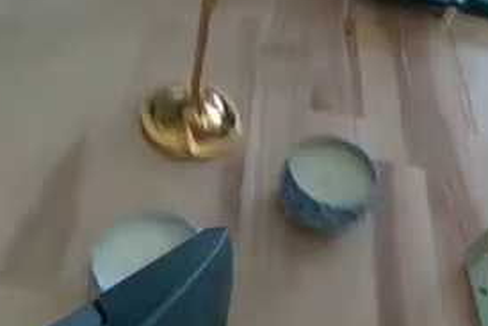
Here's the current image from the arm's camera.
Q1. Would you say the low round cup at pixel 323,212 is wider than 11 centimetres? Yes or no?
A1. No

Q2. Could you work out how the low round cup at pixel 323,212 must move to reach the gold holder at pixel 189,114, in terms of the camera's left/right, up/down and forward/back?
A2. 9.0 centimetres left / 6.1 centimetres up / 4.2 centimetres forward

